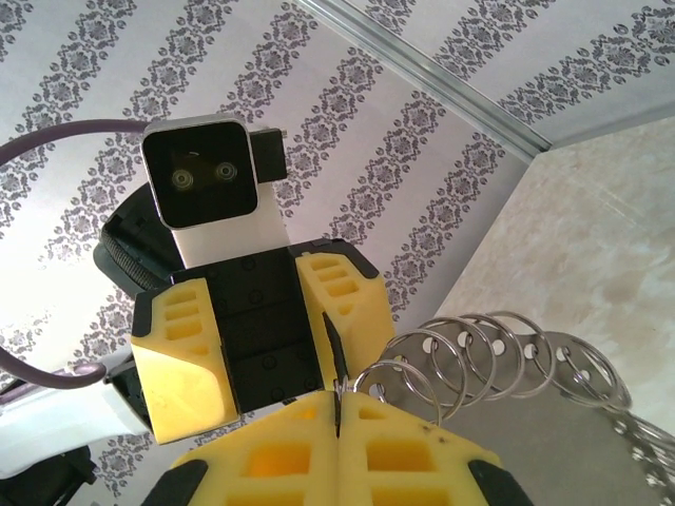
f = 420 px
Measured from the camera, the spot at (x=640, y=363) is 31 centimetres away.
From where the picture was taken, the spot at (x=366, y=293) is about 14 centimetres away.
Measured from the camera, the spot at (x=270, y=257) is 19 centimetres away.
Measured in 3D, the distance from the spot at (x=566, y=188) to the spot at (x=88, y=276) is 78 centimetres.
Between the spot at (x=88, y=276) and the spot at (x=124, y=415), the nearer to the camera turns out to be the spot at (x=124, y=415).
